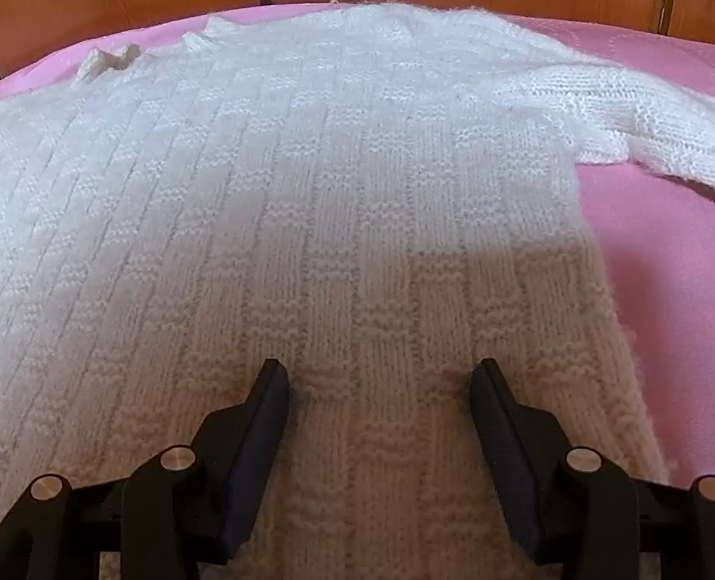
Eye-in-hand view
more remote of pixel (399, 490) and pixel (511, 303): pixel (511, 303)
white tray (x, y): no white tray in view
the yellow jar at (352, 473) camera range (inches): can't see any yellow jar
